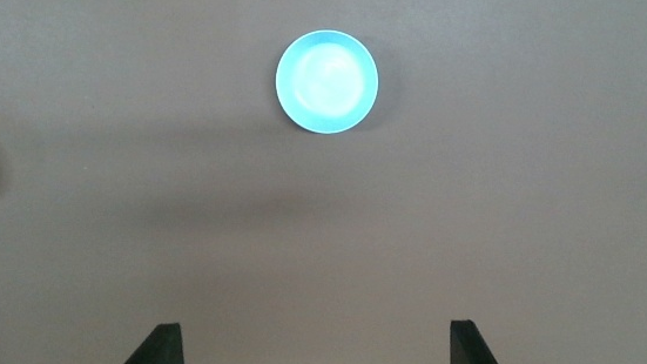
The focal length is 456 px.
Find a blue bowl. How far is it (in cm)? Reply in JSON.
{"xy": [327, 81], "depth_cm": 56.1}
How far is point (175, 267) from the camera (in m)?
0.62
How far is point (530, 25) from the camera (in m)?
0.55
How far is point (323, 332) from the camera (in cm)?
64.2
